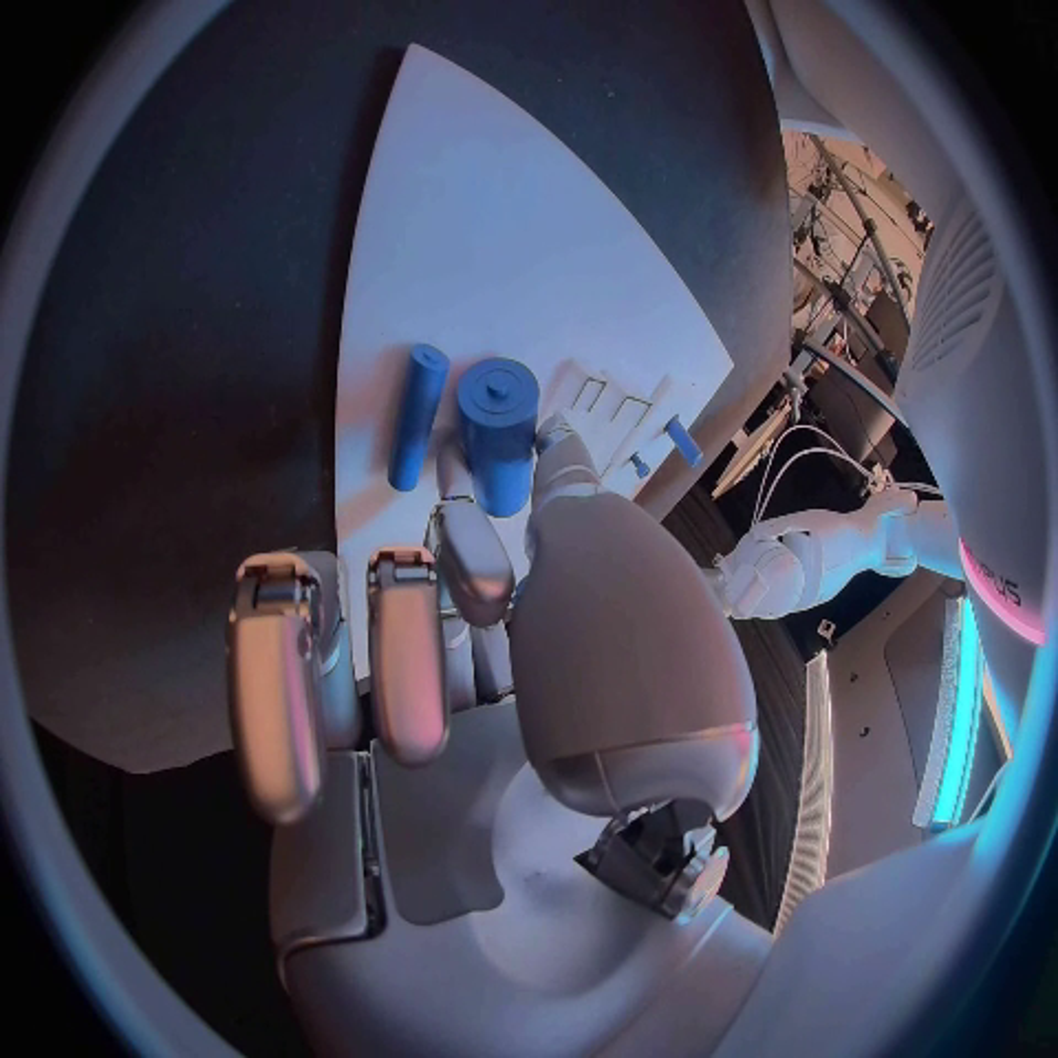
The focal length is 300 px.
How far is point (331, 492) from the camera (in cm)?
11.8
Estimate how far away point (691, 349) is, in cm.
20.2
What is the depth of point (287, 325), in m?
0.066
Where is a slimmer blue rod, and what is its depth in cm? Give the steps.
Pixel: (415, 413)
Edges: (401, 491), (433, 346)
Apparent size = √((433 − 401)² + (491 − 346)²) = 148 px
Physical size ≈ 4.9 cm
Distance from the camera = focal length × physical size ÷ apparent size = 300 × 4.9 ÷ 148 = 9.9 cm
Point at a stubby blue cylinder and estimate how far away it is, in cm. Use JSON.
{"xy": [501, 422], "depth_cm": 10.7}
